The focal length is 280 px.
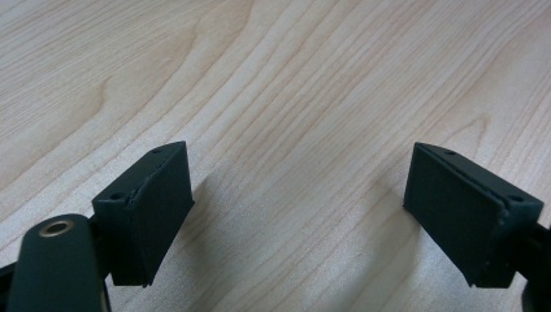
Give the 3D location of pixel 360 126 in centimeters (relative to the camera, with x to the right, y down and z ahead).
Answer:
(3.5, -1.2, 11.6)

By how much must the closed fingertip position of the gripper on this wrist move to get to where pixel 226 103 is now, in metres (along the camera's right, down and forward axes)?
(-0.031, -0.030, 0.008)

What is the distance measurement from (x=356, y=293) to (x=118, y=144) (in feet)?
0.34

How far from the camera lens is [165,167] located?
0.07 m

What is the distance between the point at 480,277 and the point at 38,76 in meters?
0.18

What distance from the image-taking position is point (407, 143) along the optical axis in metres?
0.11

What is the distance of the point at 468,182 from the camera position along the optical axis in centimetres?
6.7

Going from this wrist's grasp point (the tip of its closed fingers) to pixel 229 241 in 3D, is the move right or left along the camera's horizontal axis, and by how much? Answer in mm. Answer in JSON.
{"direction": "left", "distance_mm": 25}

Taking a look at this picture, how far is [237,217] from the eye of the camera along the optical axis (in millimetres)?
99

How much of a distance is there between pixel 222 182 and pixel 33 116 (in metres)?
0.09

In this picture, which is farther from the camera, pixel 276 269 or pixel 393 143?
pixel 393 143

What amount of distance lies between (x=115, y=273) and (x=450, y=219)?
0.275ft

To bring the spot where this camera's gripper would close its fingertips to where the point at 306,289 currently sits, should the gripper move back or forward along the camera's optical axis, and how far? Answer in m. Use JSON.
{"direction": "back", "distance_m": 0.024}

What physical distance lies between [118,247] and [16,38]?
0.14 metres

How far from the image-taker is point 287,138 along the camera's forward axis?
0.372 feet

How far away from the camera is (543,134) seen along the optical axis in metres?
0.11

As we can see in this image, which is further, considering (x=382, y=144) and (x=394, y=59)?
(x=394, y=59)

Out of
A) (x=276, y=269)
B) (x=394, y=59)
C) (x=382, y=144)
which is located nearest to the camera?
(x=276, y=269)

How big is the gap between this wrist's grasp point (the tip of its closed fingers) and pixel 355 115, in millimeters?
35

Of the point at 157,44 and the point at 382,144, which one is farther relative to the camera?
the point at 157,44

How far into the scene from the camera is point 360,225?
0.322 ft

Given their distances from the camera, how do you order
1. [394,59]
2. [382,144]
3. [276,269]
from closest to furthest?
[276,269] → [382,144] → [394,59]

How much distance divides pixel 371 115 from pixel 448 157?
0.05 meters

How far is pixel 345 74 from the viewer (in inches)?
5.04

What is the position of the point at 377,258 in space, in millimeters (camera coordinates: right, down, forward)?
(34, 34, 93)

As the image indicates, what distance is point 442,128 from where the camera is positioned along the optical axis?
0.379 ft

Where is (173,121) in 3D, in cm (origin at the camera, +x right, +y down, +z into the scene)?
(-4.2, -1.4, 11.7)
